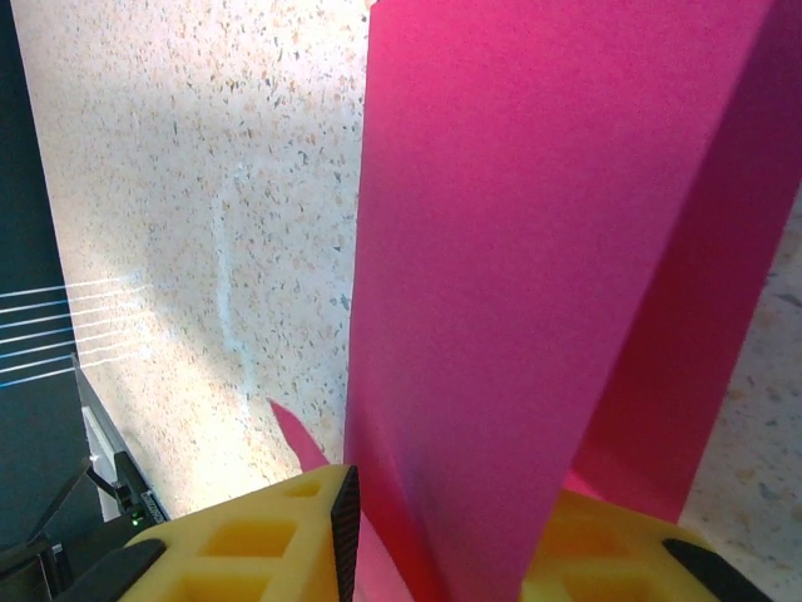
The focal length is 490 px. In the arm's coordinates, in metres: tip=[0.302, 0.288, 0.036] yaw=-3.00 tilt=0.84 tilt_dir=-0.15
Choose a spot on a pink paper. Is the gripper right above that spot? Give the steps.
Pink paper: at (560, 156)
Going straight down, the gripper lands at: (501, 435)
Offset right in the picture ≈ 0.024 m
Offset up in the picture ≈ 0.059 m
Picture right, in the arm's axes = (cos(yaw), sin(yaw)) = (cos(-3.00), sin(-3.00)) = (-0.990, -0.141)
Picture up, in the arm's axes = (-sin(yaw), cos(yaw)) = (0.141, -0.990)
Move = offset right × picture right + offset up × picture up = 0.024 × (-0.990, -0.141) + 0.059 × (0.141, -0.990) = (-0.015, -0.062) m
New position = tip + move = (0.302, 0.288) + (-0.015, -0.062) = (0.287, 0.226) m
Distance to move = √((-0.015)² + (-0.062)²) = 0.064 m
Lined up (within 0.02 m)? 0.064 ≥ 0.02, so no
